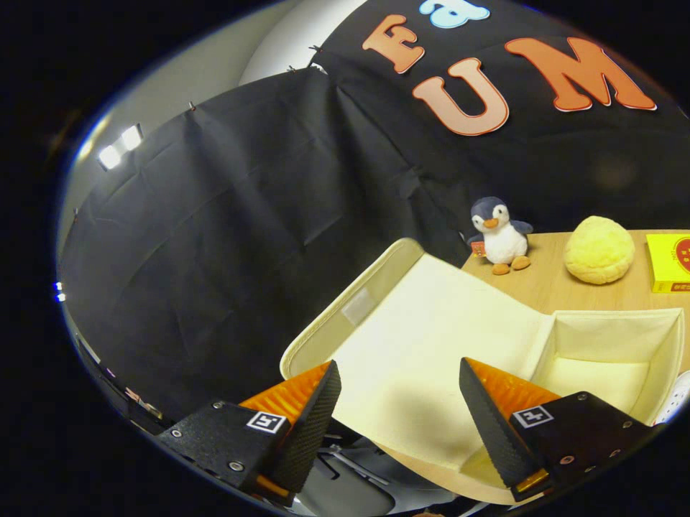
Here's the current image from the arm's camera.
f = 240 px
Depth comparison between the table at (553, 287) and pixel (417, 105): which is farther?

pixel (417, 105)

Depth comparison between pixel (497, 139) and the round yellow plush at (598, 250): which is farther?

pixel (497, 139)

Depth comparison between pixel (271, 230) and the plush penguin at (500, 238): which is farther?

pixel (271, 230)

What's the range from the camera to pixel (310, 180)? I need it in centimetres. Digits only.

85.6

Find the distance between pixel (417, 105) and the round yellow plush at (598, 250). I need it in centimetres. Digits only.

80.4

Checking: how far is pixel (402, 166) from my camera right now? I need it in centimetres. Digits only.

92.3

